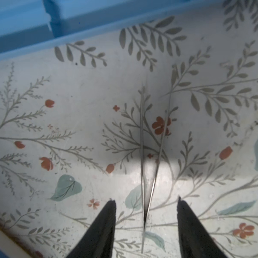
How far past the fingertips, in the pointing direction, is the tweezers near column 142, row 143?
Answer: 1.0 inches
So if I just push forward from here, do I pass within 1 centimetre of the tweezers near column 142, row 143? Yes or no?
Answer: no
